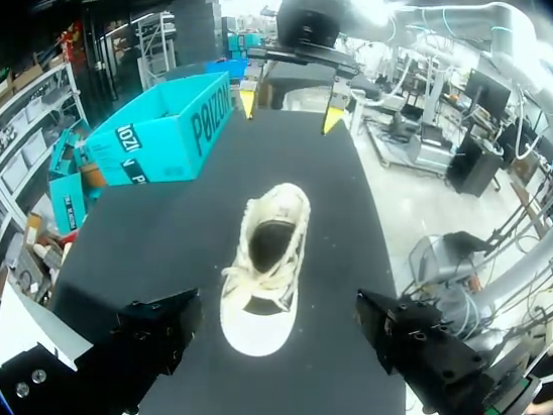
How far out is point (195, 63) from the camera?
1317mm

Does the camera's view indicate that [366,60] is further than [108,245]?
Yes

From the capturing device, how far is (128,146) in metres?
0.364

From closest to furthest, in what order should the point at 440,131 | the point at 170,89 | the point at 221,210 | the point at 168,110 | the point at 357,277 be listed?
the point at 357,277 → the point at 221,210 → the point at 170,89 → the point at 168,110 → the point at 440,131

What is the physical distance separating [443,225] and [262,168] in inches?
61.62

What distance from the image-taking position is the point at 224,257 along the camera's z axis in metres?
0.321

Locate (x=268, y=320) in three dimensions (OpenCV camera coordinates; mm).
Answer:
(-8, 122, 209)

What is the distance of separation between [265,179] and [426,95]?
2.018 m

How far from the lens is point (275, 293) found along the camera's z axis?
21.5 centimetres

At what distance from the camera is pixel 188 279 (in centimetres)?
29.4

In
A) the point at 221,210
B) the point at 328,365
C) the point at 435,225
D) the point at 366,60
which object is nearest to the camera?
the point at 328,365

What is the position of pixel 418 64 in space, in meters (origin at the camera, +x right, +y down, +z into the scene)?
(2.182, -2.275, 2.198)

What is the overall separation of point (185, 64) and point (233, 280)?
1824mm

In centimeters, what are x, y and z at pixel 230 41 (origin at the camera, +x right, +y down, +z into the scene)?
(-40.2, -146.2, 142.7)

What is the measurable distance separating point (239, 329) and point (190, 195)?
298 mm

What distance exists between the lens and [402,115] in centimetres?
183.0

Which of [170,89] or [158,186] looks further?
[170,89]

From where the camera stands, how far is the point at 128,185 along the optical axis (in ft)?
1.458

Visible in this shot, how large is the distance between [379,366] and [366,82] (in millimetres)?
1570

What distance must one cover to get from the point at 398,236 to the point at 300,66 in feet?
4.814

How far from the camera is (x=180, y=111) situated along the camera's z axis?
2.288 feet

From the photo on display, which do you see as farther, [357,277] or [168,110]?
[168,110]

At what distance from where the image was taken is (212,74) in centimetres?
59.9
